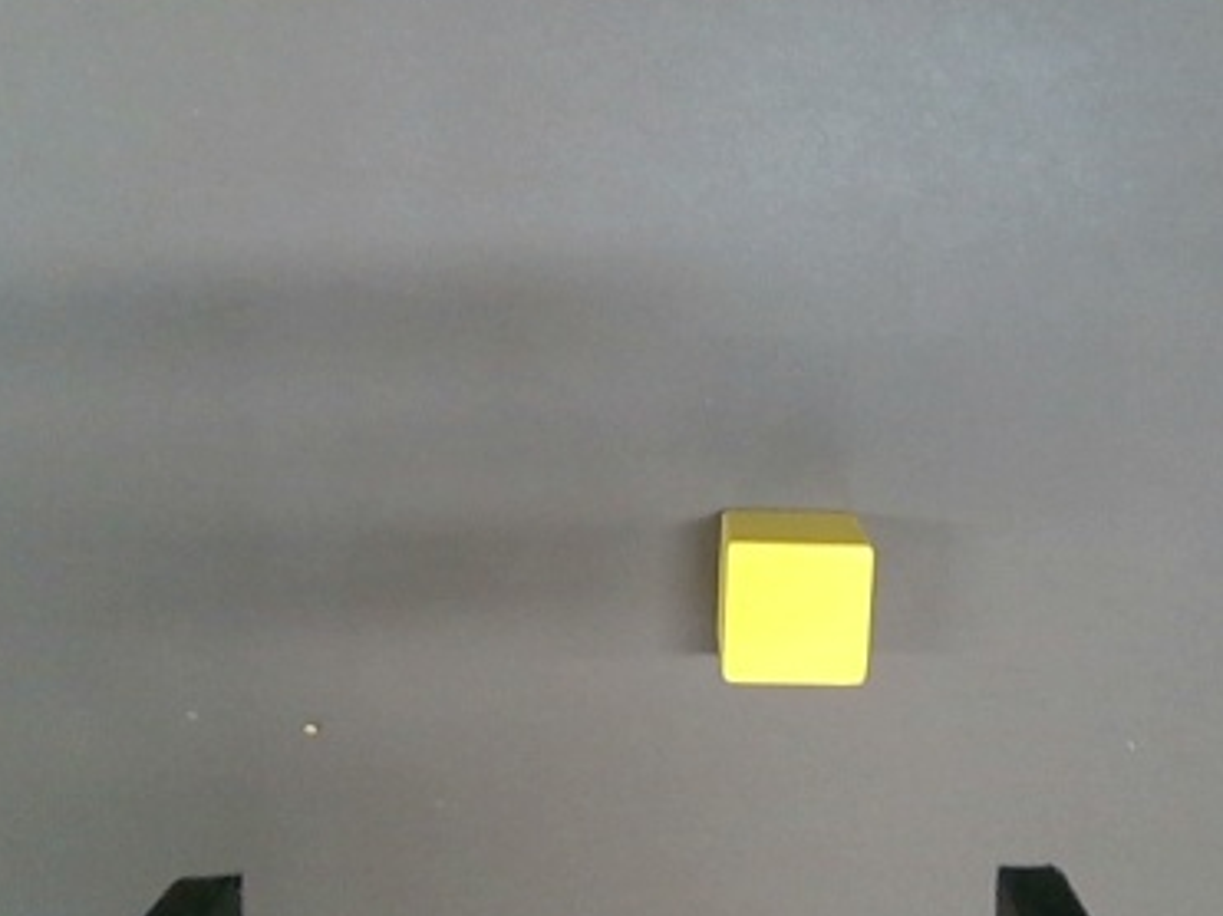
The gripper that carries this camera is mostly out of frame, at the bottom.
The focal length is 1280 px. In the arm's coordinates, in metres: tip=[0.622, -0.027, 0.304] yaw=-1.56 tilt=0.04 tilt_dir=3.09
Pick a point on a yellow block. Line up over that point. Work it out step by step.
Yellow block: pixel (799, 571)
Going straight down, the gripper lands at: (671, 462)
Gap right in the image: about 0.043 m
Gap up in the image: about -0.027 m
Image right, in the arm's axes = (cos(yaw), sin(yaw)) = (cos(-1.56), sin(-1.56)) = (0.011, -1.000)
Image up, in the arm's axes = (-sin(yaw), cos(yaw)) = (1.000, 0.011)
Move = gap right * image right + gap up * image up = 0.043 * (0.011, -1.000) + (-0.027) * (1.000, 0.011) = (-0.027, -0.043) m
Target = tip + move = (0.622, -0.027) + (-0.027, -0.043) = (0.595, -0.070) m
Length of the move = sqrt((-0.027)^2 + (-0.043)^2) = 0.051 m
Lined up before moving (within 0.02 m)? 0.051 >= 0.02, so no
